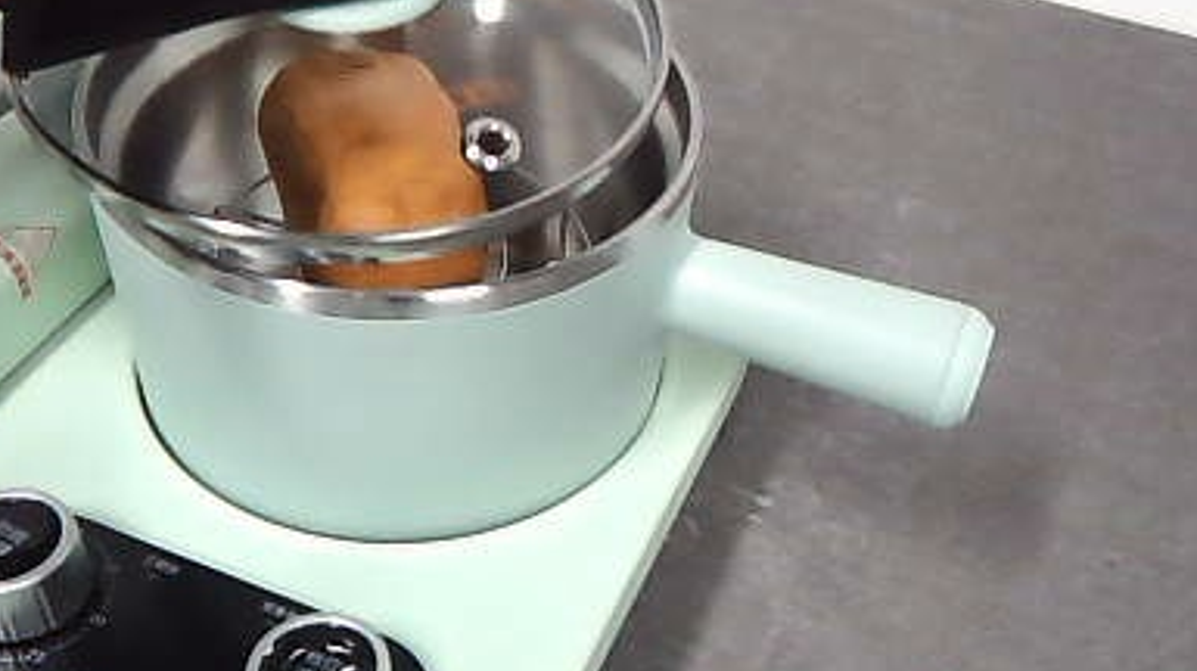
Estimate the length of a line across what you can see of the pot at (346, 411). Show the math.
Physical size ≈ 16.6 cm
Opposite edges: (167, 439), (701, 128)
Size in the image = √((701 − 167)² + (439 − 128)²) = 618 px
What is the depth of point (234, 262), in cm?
31.8
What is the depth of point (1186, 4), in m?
0.701
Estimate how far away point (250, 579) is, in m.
0.365
